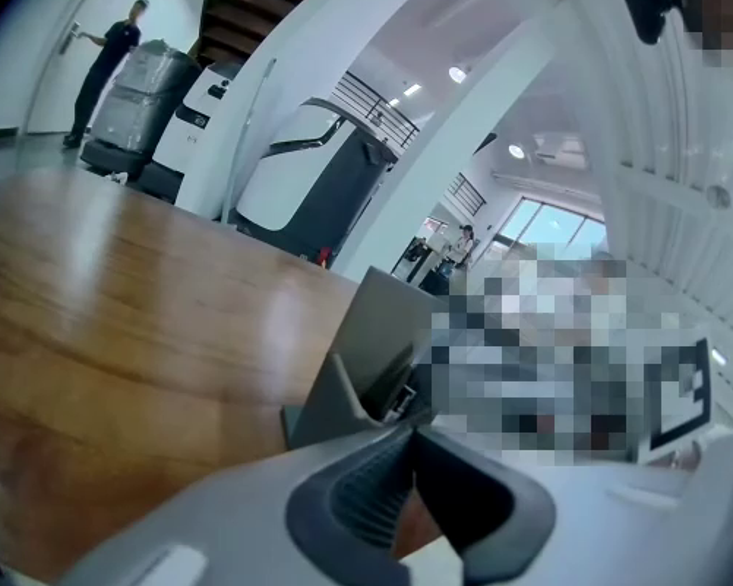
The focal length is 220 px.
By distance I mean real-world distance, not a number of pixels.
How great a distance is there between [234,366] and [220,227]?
1.313 ft

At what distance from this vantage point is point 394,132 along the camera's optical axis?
405.9 centimetres

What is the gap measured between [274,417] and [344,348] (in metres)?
0.114

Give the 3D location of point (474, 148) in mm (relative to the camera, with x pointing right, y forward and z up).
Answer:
(455, 833, 666)

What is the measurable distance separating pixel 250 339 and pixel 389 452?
0.232 metres

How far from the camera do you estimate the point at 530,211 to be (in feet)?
16.549

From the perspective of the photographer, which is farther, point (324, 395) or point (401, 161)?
point (401, 161)

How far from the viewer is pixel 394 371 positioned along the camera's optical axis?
0.585 ft

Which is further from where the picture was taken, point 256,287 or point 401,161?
point 401,161

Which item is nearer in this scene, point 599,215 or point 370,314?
point 370,314

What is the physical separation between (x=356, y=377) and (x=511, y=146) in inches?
275.01

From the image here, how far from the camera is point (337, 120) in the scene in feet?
3.404

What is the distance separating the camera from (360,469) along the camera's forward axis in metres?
0.062

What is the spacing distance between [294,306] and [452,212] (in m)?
6.472

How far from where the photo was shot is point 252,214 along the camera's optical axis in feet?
3.854

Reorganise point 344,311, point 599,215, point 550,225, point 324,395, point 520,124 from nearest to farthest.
point 324,395, point 344,311, point 599,215, point 520,124, point 550,225

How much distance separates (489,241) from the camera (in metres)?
5.745

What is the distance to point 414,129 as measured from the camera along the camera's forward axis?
402.3 cm

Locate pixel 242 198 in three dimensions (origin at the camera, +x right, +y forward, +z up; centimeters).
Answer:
(-69.4, 114.7, 52.9)

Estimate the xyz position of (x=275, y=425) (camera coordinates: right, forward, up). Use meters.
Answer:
(-0.086, 0.177, -0.118)

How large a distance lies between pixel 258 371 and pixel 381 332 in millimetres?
154

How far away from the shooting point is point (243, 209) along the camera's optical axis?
1.165 metres

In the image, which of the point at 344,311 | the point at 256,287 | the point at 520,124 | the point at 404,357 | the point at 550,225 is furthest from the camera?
the point at 550,225
